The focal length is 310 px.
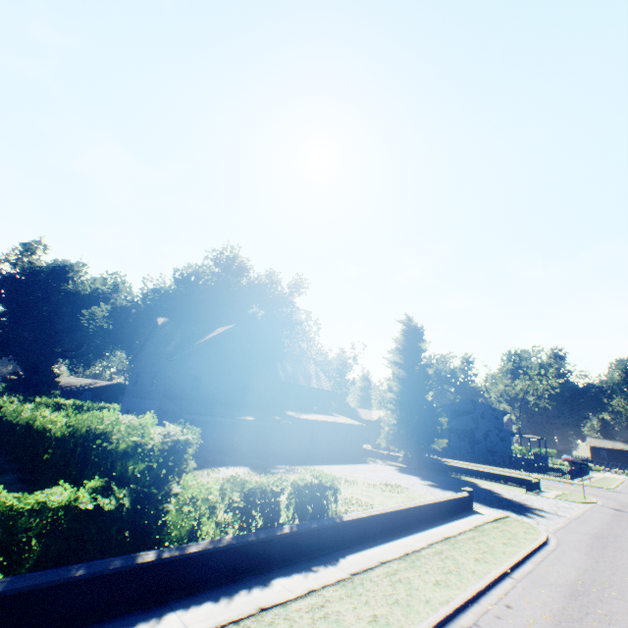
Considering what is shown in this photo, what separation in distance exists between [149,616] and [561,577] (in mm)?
10996

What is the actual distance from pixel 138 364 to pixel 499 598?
33.0 meters

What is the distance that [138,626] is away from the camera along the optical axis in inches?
201

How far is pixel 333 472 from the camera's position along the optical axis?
22672 mm

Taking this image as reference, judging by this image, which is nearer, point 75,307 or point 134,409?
point 134,409

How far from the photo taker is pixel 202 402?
85.7 feet

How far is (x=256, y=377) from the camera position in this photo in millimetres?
31625

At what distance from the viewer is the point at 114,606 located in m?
5.41

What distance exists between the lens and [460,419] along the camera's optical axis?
49.4m

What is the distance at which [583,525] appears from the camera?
15.4 meters

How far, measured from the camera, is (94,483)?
259 inches

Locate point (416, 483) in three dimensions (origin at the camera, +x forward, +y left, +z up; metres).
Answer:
(22.19, -7.25, -11.96)

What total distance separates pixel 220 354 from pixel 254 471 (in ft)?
40.4

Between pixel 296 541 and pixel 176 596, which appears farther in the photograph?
pixel 296 541

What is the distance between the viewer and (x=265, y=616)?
570 cm

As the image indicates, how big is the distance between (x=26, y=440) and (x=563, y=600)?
21725 millimetres

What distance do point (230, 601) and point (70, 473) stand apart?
268 inches

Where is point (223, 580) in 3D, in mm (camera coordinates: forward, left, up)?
(6727, 1944, -5707)

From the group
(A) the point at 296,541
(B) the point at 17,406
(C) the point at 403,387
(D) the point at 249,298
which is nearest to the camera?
(A) the point at 296,541

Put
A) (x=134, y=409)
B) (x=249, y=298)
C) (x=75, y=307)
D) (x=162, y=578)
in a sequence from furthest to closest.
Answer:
(x=75, y=307) > (x=249, y=298) > (x=134, y=409) > (x=162, y=578)

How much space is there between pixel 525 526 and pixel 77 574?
16.5 metres

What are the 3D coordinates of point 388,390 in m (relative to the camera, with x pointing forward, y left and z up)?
(79.12, -18.67, -19.16)

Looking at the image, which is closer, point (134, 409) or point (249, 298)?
point (134, 409)
